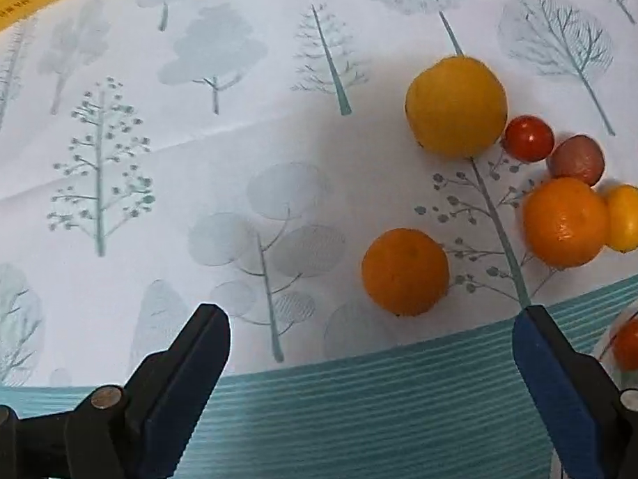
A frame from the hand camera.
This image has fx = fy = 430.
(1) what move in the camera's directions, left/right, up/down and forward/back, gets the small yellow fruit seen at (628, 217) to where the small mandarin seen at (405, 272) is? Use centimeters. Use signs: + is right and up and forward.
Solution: -12.1, -2.1, -1.4
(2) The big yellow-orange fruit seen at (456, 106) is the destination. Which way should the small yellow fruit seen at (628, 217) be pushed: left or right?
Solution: left
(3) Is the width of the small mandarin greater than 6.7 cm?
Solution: no
